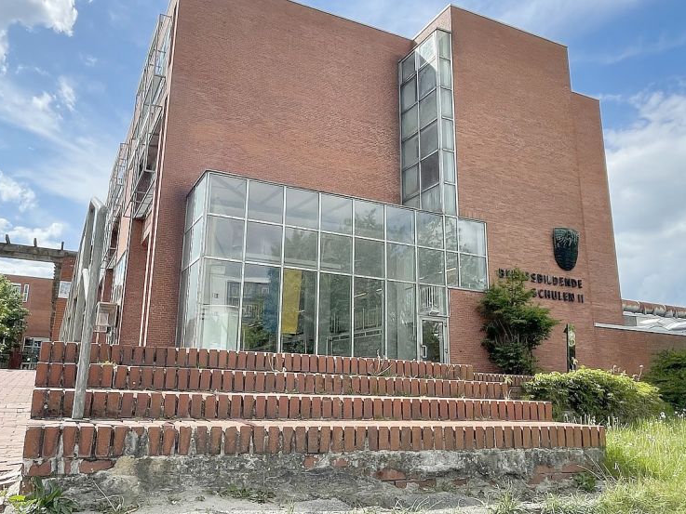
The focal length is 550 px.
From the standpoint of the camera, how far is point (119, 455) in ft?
11.7

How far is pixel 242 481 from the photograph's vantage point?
3.90 metres

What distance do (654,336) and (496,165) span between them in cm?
821

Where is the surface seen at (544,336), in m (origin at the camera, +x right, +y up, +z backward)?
(5.71, -2.26, -16.31)

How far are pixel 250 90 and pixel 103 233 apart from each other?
12.8 m

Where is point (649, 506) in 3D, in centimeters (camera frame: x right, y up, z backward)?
(232, -190, -442)

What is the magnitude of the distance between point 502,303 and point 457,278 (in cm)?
143

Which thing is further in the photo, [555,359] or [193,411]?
[555,359]

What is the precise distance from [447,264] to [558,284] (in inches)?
184

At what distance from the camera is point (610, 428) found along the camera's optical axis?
327 inches

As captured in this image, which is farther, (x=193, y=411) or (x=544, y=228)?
(x=544, y=228)

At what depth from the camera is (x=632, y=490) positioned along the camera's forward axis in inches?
187

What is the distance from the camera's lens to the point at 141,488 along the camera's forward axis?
3559 mm

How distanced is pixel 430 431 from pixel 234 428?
171 centimetres

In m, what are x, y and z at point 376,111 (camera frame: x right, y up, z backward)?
(1.09, 4.85, -18.48)

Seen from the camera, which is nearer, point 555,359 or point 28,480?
point 28,480

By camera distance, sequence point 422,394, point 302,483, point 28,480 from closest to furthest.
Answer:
point 28,480
point 302,483
point 422,394

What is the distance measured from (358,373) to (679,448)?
396 cm

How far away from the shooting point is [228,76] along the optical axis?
15823 mm

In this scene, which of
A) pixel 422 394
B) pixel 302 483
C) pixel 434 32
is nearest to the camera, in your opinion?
pixel 302 483

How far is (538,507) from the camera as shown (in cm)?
425

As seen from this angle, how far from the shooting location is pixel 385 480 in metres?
4.41

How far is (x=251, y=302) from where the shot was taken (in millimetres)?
12301
